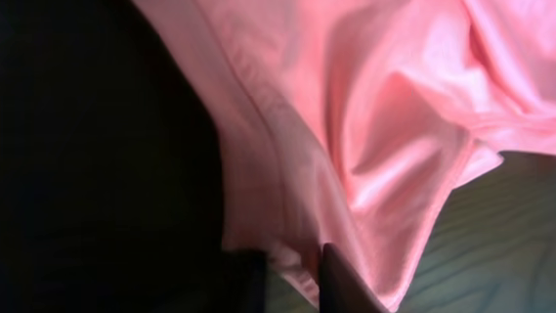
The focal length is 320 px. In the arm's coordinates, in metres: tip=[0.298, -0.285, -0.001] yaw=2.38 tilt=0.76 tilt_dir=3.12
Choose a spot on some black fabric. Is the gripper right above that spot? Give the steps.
Black fabric: at (96, 180)
Spot straight below the gripper: (271, 254)
Gap right in the image ≈ -0.049 m
Gap up in the image ≈ 0.025 m
Image right, in the arm's axes = (cos(yaw), sin(yaw)) = (cos(2.38), sin(2.38)) = (-0.724, 0.690)
Image up, in the arm's axes = (-sin(yaw), cos(yaw)) = (-0.690, -0.724)
Move = gap right · image right + gap up · image up = -0.049 · (-0.724, 0.690) + 0.025 · (-0.690, -0.724) = (0.018, -0.052) m
New position = tip + move = (0.298, -0.285) + (0.018, -0.052) = (0.316, -0.337) m
Length of the move = √(0.018² + (-0.052)²) = 0.055 m
Lined up (within 0.02 m)? 0.055 ≥ 0.02, so no
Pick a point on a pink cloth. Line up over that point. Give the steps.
Pink cloth: at (374, 76)
Spot straight below the gripper: (271, 254)
Gap right in the image ≈ 0.045 m
Gap up in the image ≈ 0.063 m
Image right, in the arm's axes = (cos(yaw), sin(yaw)) = (cos(2.38), sin(2.38)) = (-0.724, 0.690)
Image up, in the arm's axes = (-sin(yaw), cos(yaw)) = (-0.690, -0.724)
Move = gap right · image right + gap up · image up = 0.045 · (-0.724, 0.690) + 0.063 · (-0.690, -0.724) = (-0.076, -0.015) m
New position = tip + move = (0.298, -0.285) + (-0.076, -0.015) = (0.222, -0.300) m
Length of the move = √((-0.076)² + (-0.015)²) = 0.077 m
Lined up already (within 0.02 m)? 0.077 ≥ 0.02, so no
